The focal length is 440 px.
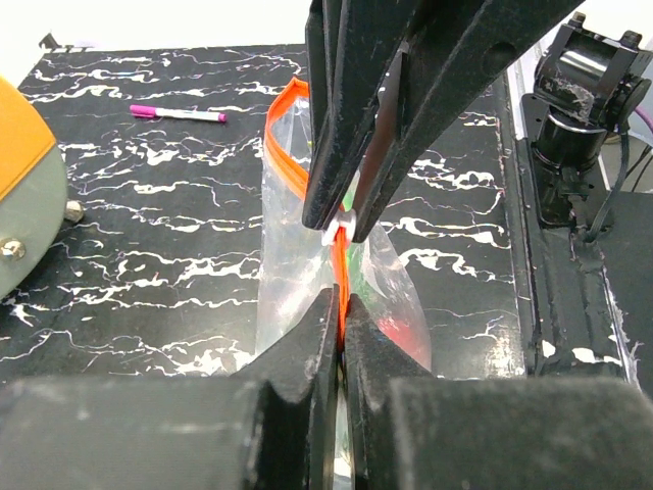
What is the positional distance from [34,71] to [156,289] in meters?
0.501

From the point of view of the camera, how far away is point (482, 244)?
16.66 inches

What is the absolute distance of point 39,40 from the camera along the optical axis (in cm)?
75.3

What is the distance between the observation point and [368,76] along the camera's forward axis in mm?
116

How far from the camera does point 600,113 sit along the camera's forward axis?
361mm

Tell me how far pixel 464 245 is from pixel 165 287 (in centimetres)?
29.9

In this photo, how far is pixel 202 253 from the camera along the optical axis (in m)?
0.464

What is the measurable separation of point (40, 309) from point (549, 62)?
0.536 meters

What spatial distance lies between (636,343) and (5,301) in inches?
23.46

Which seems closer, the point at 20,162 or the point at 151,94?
the point at 20,162

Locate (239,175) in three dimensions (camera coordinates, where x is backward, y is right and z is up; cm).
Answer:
(-52.1, -10.1, 8.1)

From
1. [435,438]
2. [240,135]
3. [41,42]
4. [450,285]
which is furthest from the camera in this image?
[41,42]

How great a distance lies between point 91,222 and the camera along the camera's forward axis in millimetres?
512

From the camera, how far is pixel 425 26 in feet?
0.428

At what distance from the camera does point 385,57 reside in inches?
4.43

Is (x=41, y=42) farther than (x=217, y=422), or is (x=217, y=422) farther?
(x=41, y=42)

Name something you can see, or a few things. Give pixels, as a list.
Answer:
- orange-red zipper (274, 154)

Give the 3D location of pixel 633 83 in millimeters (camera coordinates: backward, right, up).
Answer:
(-350, 254, 134)
